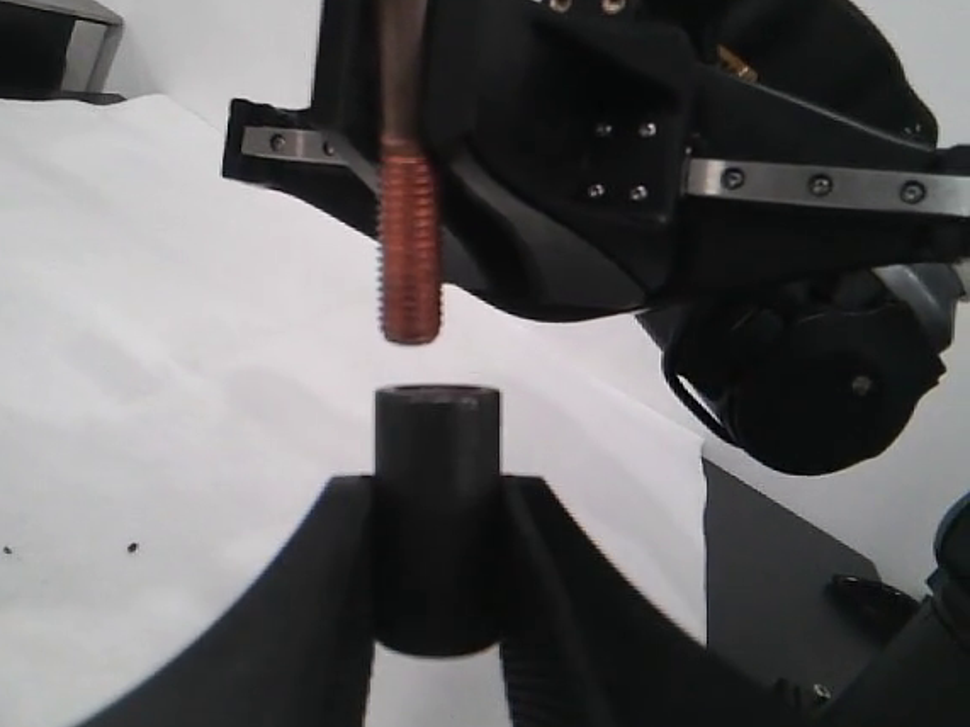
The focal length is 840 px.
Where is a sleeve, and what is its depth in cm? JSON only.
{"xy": [435, 481], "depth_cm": 10.8}
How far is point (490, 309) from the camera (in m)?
0.75
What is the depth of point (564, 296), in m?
0.16
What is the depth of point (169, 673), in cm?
7.1
